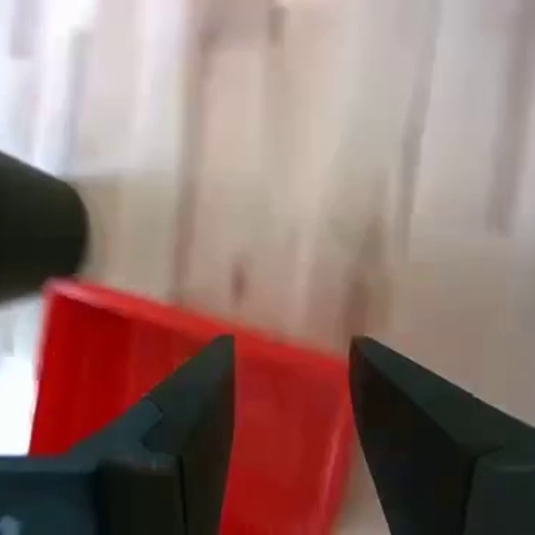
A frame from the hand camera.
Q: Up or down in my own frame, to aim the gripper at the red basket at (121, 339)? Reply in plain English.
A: In the end effector's frame, the vertical direction toward the red basket at (121, 339) is down.
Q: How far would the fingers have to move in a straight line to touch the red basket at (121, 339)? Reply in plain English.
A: Measured from the fingertips, the red basket is 18.2cm away.
